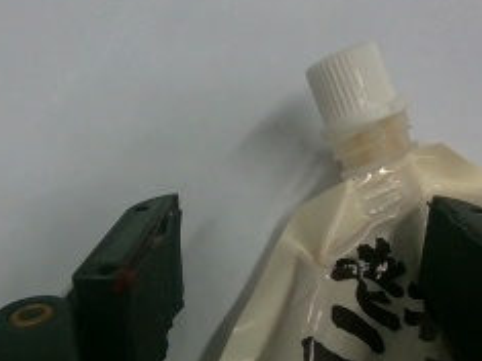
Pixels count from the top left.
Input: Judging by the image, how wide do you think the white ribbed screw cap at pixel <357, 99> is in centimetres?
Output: 1.7 cm
